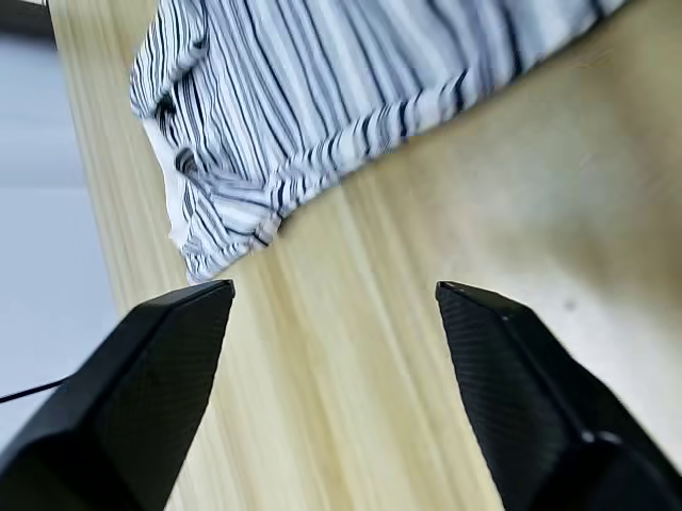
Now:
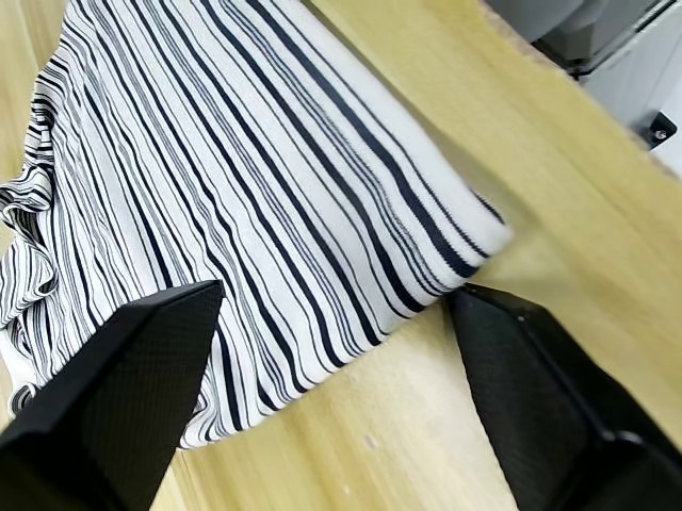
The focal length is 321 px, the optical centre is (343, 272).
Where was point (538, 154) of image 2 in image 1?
out of view
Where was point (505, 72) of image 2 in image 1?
out of view
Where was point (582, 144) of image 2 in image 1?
out of view
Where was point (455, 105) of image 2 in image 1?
out of view
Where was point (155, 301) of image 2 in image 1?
on the gripper
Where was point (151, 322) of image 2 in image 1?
on the gripper
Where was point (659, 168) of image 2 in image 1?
out of view
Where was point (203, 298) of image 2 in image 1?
on the gripper
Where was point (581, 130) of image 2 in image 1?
out of view
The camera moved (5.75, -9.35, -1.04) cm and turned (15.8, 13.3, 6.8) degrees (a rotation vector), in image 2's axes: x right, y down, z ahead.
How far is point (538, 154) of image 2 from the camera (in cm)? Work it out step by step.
In image 1: out of view, so can't triangulate
Estimated depth ~ 7.8 cm
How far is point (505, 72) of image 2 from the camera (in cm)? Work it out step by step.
In image 1: out of view, so can't triangulate
Estimated depth ~ 8.2 cm
